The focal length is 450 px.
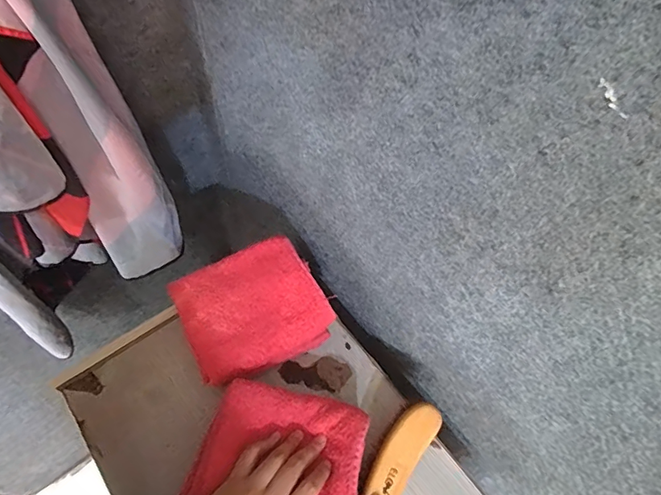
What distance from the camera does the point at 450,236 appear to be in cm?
34.1

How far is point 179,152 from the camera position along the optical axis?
2.272ft

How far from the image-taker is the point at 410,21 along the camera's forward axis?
26.4 centimetres

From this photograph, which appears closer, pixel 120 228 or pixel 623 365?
pixel 623 365

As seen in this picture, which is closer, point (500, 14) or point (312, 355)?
point (500, 14)

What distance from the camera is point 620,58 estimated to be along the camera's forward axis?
188mm

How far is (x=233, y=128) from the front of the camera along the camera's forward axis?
1.927 ft

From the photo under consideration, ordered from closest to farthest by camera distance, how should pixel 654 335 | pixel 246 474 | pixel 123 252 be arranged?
pixel 654 335
pixel 246 474
pixel 123 252

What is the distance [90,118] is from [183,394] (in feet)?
0.974

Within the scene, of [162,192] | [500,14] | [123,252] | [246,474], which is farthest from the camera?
[123,252]

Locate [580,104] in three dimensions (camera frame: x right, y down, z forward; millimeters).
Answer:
(115, -66, 211)

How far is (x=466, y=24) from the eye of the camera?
0.776ft

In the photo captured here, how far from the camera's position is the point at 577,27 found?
194 millimetres

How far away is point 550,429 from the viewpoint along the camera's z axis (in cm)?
37.0

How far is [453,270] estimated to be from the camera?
0.362m

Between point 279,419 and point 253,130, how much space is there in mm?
326

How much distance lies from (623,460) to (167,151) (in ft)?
2.122

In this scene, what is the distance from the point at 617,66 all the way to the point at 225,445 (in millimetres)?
414

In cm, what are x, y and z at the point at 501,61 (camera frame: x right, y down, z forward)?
(8.6, -9.4, 23.1)

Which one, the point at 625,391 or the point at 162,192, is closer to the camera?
the point at 625,391

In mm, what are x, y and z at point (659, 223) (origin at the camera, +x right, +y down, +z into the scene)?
(151, -11, 211)

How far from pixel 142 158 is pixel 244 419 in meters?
0.285

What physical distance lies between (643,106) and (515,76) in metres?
0.060
